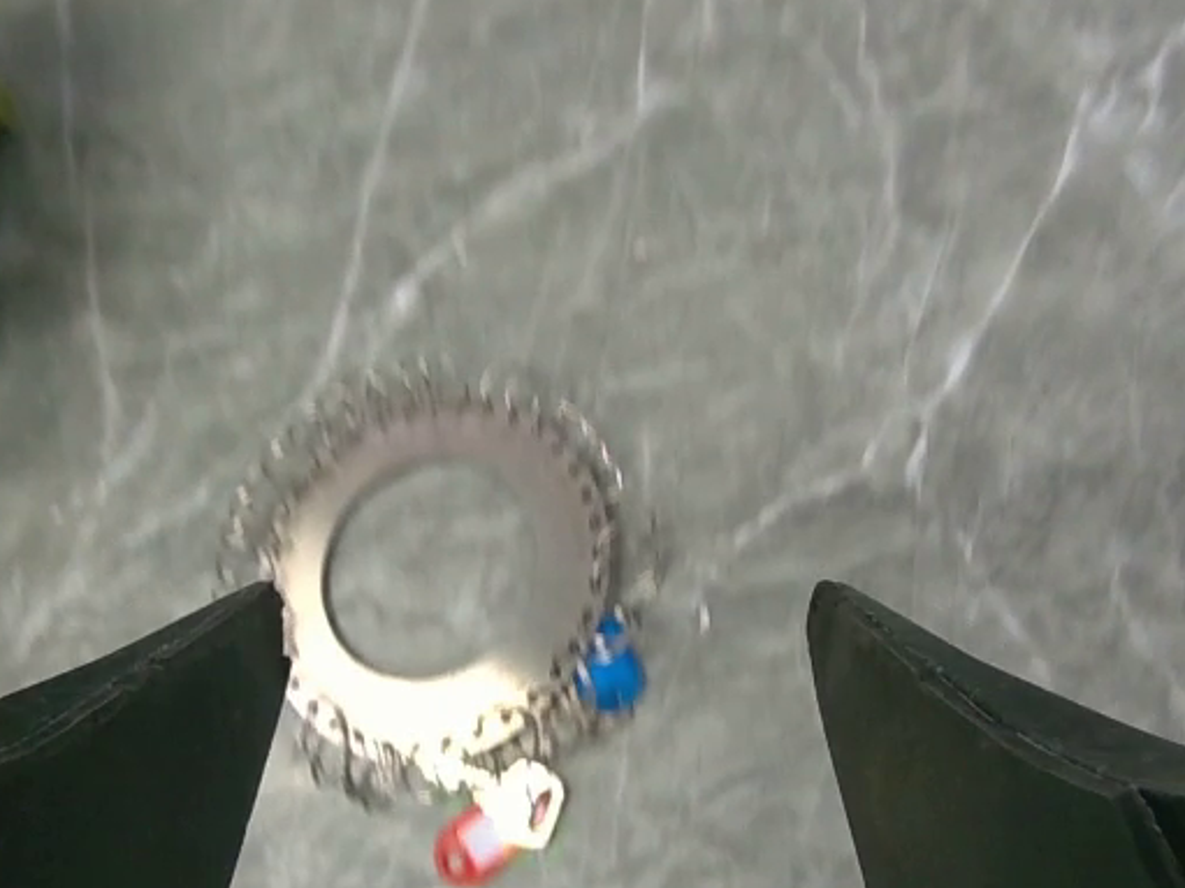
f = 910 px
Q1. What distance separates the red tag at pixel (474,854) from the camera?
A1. roughly 30.6 centimetres

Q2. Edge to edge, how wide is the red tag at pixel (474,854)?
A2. roughly 2.5 centimetres

